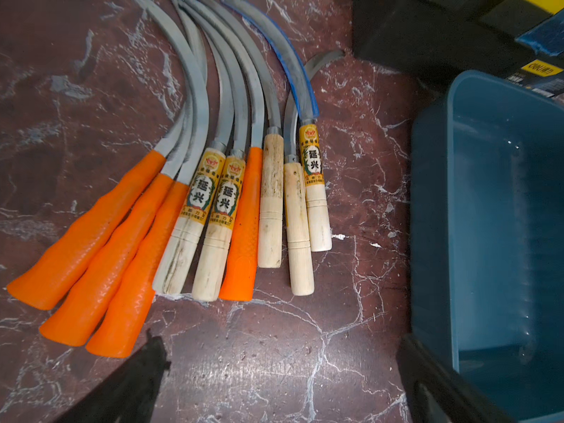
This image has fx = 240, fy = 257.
**Question:** what depth is the spot at pixel 354,169 at
Use centimetres. Tell me briefly.
**Answer:** Roughly 29.3 centimetres from the viewpoint.

**Question:** what depth is the spot at pixel 415,157 at
Use centimetres. Tell me briefly.
**Answer:** Roughly 29.1 centimetres from the viewpoint.

**Question:** what depth is the spot at pixel 479,228 at
Use centimetres. Tell me briefly.
**Answer:** Roughly 34.1 centimetres from the viewpoint.

**Question:** what depth is the spot at pixel 284,123 at
Use centimetres. Tell me briefly.
**Answer:** Roughly 26.4 centimetres from the viewpoint.

